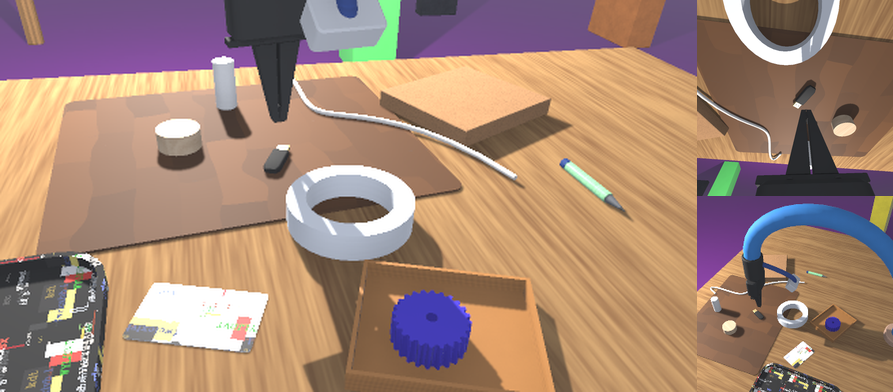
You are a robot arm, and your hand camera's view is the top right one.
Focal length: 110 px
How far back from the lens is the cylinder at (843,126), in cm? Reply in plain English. The cylinder at (843,126) appears at a camera distance of 21.5 centimetres.
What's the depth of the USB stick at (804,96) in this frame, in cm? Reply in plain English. The depth of the USB stick at (804,96) is 19.0 centimetres.
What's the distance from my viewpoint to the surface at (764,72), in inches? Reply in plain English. Looking through the camera, the surface at (764,72) is about 6.8 inches away.
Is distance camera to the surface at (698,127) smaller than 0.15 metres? no
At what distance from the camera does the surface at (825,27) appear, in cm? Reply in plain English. The surface at (825,27) lies at roughly 11.5 centimetres from the camera.
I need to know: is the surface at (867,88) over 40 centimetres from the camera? no
